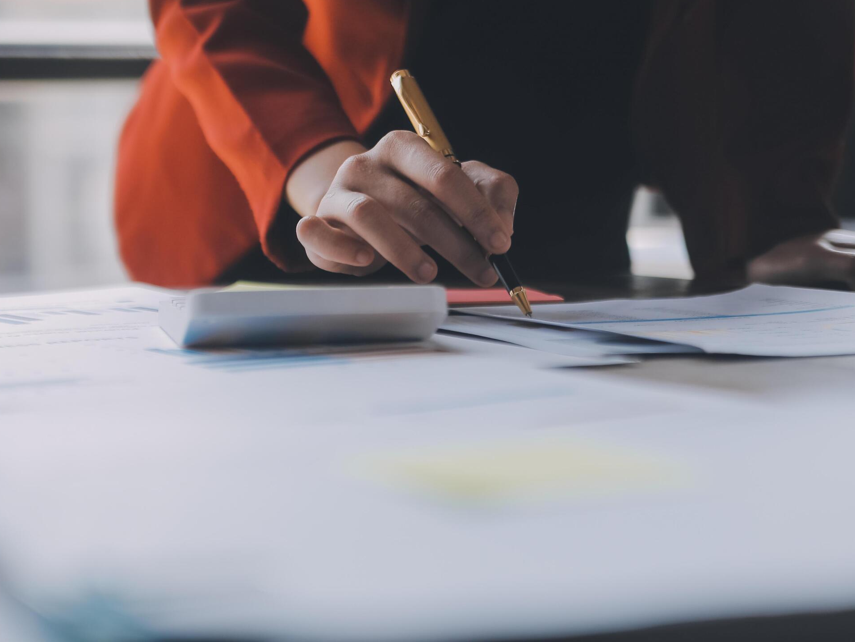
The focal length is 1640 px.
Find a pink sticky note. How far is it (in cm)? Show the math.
Pixel: (495, 295)
Opposite edges: (448, 295), (561, 297)
Span in the image = √((561 - 448)² + (297 - 295)²) = 113 px
Physical span ≈ 5.9 cm
Depth = focal length · physical span / span in the image = 1640 · 5.9 / 113 = 85.6 cm
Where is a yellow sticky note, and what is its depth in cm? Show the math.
Pixel: (527, 470)
Opposite edges: (374, 470), (676, 470)
Span in the image = 676 - 374 = 302 px
Physical span ≈ 9.2 cm
Depth = focal length · physical span / span in the image = 1640 · 9.2 / 302 = 50.0 cm
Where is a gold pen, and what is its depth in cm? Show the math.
Pixel: (446, 152)
Opposite edges: (399, 71), (530, 315)
Span in the image = √((530 - 399)² + (315 - 71)²) = 277 px
Physical span ≈ 13.3 cm
Depth = focal length · physical span / span in the image = 1640 · 13.3 / 277 = 78.7 cm
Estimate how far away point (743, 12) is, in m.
1.049
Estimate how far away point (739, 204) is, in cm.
98.3
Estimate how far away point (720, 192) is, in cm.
97.9
